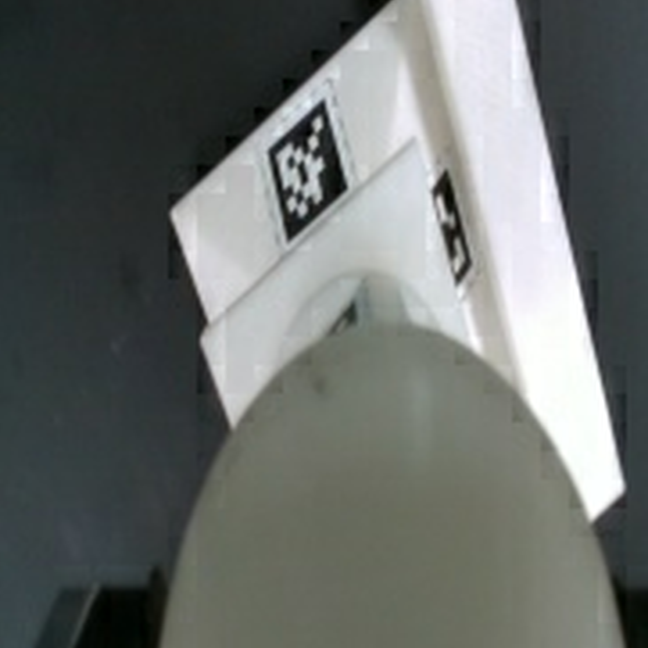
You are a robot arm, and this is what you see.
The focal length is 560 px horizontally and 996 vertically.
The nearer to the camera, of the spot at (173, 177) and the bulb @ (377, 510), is the bulb @ (377, 510).
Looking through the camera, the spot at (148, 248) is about 8 inches away.
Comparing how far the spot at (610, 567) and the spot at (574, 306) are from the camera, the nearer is the spot at (574, 306).
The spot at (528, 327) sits 7 inches from the camera.
